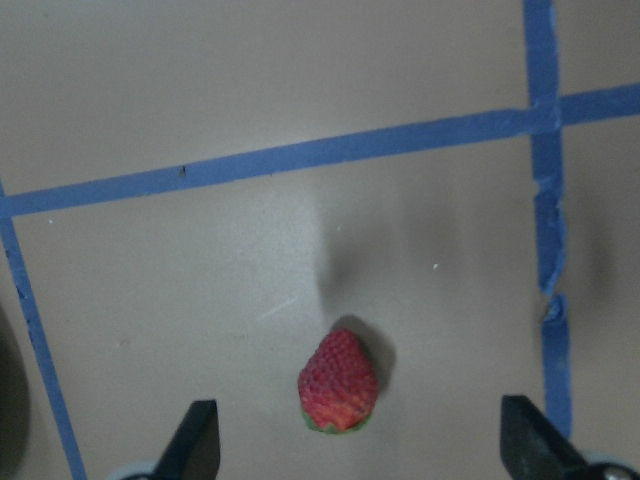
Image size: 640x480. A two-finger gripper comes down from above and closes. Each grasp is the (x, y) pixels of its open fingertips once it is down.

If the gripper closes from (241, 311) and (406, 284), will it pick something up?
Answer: No

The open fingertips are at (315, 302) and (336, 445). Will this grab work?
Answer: Yes

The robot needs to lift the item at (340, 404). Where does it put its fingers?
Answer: [[283, 349], [405, 401]]

